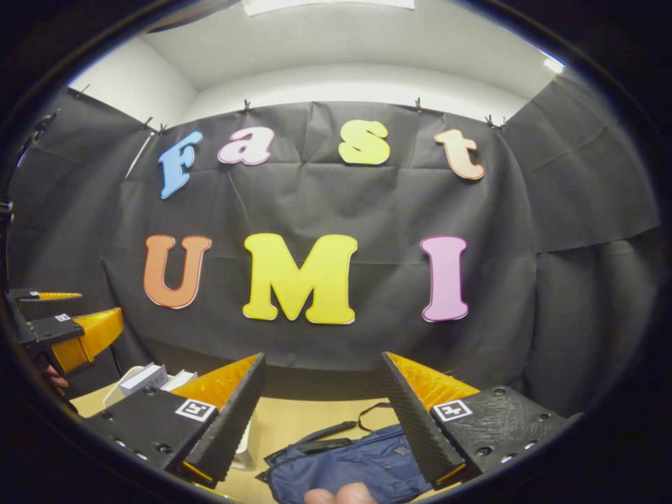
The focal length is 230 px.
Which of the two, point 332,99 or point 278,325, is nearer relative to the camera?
point 278,325

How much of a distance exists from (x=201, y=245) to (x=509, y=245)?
1.098 metres

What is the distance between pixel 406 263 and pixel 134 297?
1050 millimetres

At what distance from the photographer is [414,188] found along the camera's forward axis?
0.727 m

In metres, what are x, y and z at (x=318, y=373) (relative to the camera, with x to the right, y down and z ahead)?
(-0.050, 0.427, 0.626)

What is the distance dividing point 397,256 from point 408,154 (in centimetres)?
43.7

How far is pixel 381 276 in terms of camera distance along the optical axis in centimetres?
67.7

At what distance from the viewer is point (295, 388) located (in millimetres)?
626

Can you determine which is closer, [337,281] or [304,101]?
[337,281]

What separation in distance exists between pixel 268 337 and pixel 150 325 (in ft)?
1.675

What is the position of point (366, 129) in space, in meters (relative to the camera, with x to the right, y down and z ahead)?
(0.125, -0.542, 0.774)

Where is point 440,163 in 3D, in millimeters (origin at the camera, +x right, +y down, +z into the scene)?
(390, -380, 740)

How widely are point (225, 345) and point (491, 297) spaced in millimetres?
923

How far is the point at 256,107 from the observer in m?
0.813

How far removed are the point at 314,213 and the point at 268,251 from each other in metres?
0.200

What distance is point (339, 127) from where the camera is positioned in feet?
2.558

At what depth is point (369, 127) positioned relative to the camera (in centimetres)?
77.5

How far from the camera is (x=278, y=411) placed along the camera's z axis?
1.857 feet

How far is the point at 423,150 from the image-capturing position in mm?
755

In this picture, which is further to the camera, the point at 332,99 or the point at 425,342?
the point at 332,99

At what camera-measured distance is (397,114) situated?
78.6 cm
